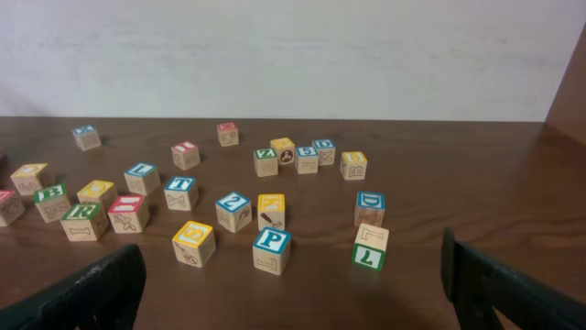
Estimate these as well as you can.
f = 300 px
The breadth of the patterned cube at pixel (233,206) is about 43 millimetres.
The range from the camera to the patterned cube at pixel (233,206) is 332 millimetres.
